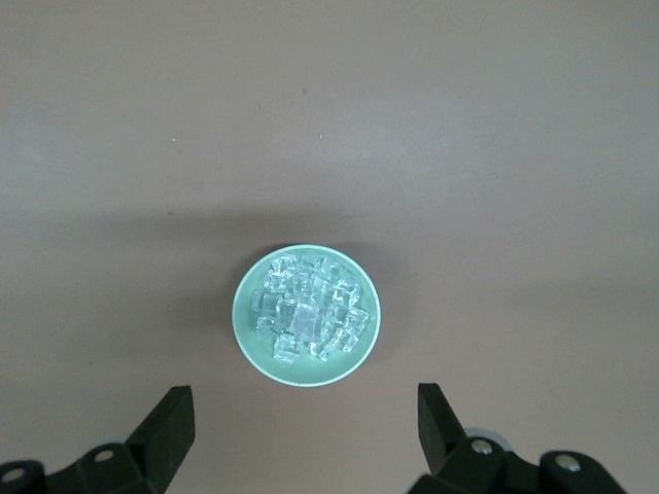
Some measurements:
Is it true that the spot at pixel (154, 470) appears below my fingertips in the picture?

Yes.

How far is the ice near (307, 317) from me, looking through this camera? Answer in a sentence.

The depth is 39.4 centimeters.

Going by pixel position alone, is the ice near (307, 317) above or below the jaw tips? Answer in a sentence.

The ice near (307, 317) appears above the jaw tips in the picture.

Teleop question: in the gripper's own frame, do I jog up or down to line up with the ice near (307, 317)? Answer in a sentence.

The gripper should go down.

